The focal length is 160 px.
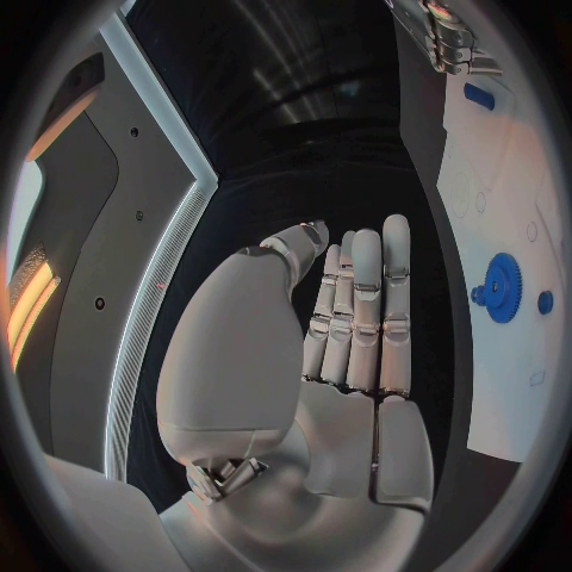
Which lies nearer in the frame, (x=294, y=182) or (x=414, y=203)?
(x=414, y=203)

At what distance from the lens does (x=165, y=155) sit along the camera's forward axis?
3.287ft

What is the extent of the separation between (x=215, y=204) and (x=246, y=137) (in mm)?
542

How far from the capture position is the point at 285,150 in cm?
111.7

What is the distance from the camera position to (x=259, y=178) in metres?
1.118

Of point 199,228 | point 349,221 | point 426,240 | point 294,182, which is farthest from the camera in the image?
point 199,228

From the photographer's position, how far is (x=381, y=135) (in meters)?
0.779

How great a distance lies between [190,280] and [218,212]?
49.2 centimetres

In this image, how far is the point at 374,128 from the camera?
0.787m

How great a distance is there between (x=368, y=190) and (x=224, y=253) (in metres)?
0.888

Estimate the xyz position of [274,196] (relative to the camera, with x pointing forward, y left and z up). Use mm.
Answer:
(965, 86, 464)

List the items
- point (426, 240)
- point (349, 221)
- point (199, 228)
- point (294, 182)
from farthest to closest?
point (199, 228) > point (294, 182) > point (349, 221) > point (426, 240)

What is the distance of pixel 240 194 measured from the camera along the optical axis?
114.7 centimetres

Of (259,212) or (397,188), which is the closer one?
(397,188)

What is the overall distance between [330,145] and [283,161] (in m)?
0.361

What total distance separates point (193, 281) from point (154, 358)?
1.958 feet

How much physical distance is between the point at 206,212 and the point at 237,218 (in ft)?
1.590

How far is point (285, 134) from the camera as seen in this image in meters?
1.041

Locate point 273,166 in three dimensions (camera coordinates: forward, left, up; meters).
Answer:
(1.098, 0.112, 0.736)

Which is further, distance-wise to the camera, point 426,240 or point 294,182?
point 294,182

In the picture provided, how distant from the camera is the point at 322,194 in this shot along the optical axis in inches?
32.08

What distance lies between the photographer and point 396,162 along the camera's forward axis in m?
0.684

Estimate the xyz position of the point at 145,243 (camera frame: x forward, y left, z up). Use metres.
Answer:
(0.993, 1.155, 0.282)
